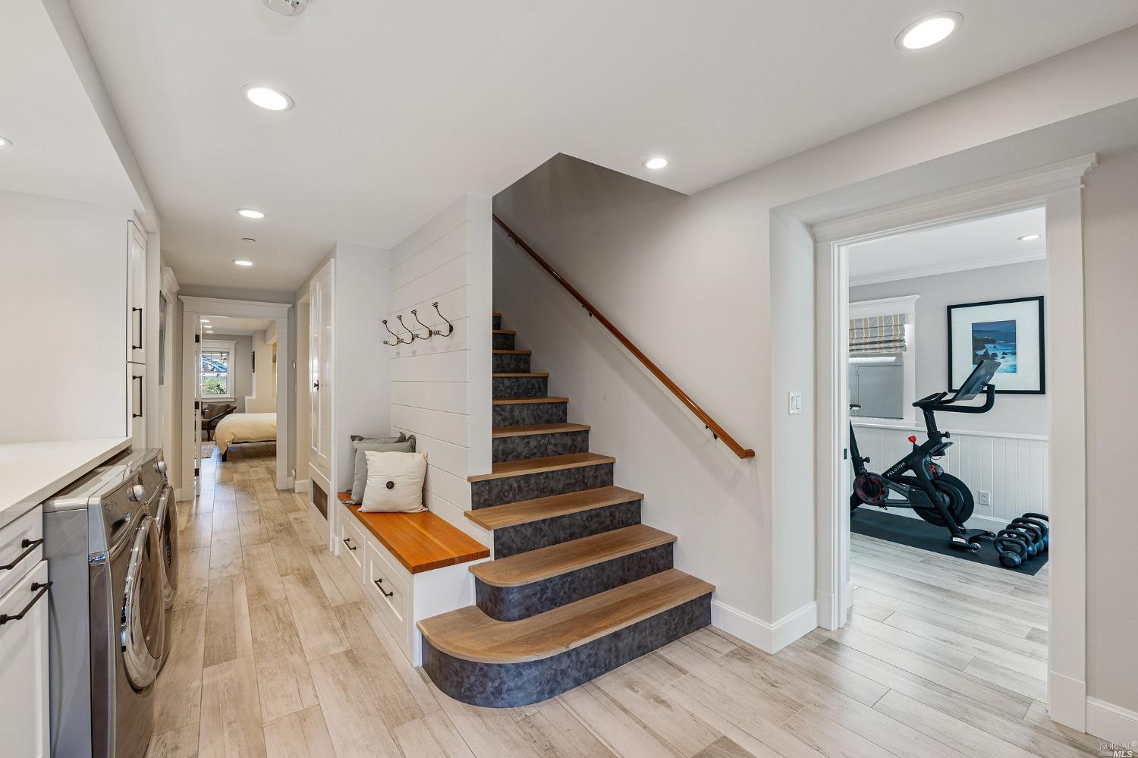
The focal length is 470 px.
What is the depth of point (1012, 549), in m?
3.30
